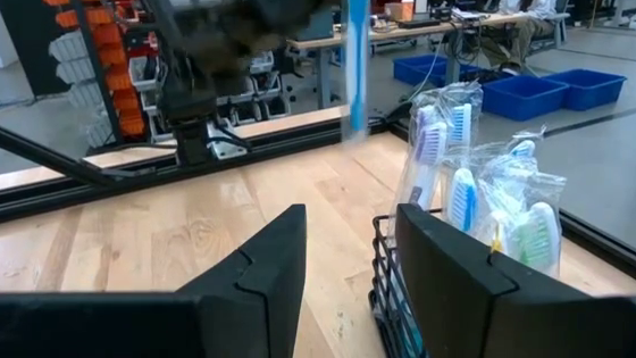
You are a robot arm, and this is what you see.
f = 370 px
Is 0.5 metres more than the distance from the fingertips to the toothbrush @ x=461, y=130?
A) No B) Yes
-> B) Yes
